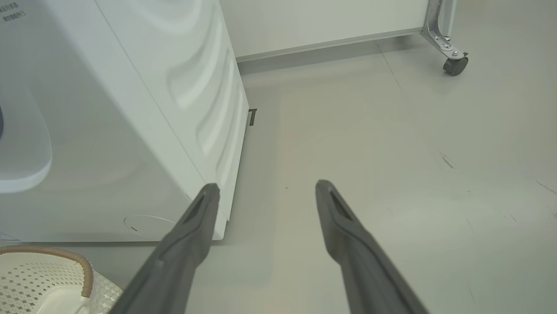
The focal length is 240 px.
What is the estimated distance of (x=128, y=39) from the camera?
239 millimetres

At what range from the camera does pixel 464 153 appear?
1.680 ft

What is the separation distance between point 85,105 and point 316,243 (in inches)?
15.44

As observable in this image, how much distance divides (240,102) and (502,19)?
946 mm

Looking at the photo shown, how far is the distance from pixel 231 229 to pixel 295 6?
621mm

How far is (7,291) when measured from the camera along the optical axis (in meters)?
0.394

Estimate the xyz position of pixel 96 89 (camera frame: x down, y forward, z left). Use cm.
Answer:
(-6.1, 20.9, 16.3)

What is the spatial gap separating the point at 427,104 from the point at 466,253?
1.241 feet

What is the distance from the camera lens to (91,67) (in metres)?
0.196

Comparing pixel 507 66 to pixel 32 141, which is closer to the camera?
pixel 32 141

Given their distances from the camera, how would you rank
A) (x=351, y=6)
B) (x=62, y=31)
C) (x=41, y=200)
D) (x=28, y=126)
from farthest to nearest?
1. (x=351, y=6)
2. (x=41, y=200)
3. (x=28, y=126)
4. (x=62, y=31)

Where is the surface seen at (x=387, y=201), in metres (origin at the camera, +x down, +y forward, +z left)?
(0.086, 0.470, -0.208)

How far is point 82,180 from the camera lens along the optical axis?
314mm

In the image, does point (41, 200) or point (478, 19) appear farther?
point (478, 19)

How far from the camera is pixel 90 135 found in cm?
25.1

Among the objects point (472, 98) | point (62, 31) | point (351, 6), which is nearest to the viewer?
point (62, 31)

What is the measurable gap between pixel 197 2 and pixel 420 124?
54.1cm

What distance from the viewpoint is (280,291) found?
15.72 inches

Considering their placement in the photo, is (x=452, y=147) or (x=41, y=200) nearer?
(x=41, y=200)

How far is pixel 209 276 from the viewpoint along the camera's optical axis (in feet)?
1.428

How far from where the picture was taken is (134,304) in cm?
5.5

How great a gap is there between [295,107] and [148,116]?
1.614 ft

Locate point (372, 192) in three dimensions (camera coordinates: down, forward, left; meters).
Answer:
(0.070, 0.490, -0.187)
